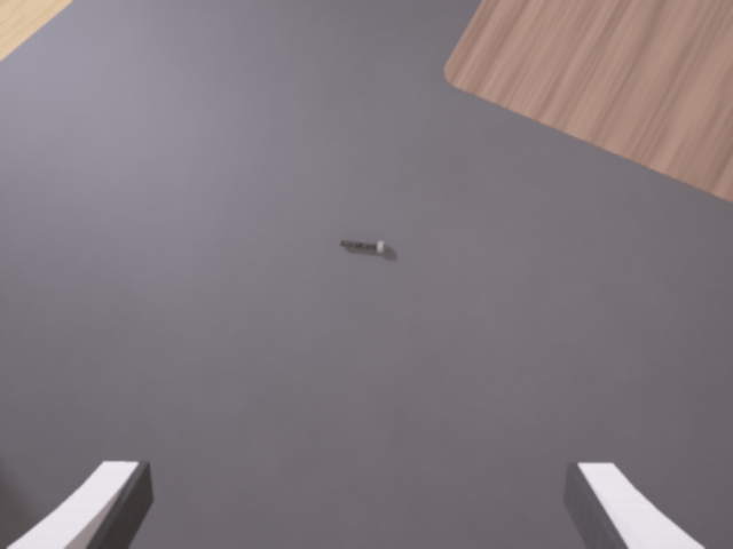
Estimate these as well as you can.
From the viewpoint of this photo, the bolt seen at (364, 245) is 257 millimetres away.
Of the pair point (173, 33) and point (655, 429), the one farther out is point (173, 33).
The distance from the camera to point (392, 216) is 261 millimetres.
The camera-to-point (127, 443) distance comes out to 264 millimetres.
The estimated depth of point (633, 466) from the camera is 222 millimetres.
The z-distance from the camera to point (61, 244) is 293 millimetres.
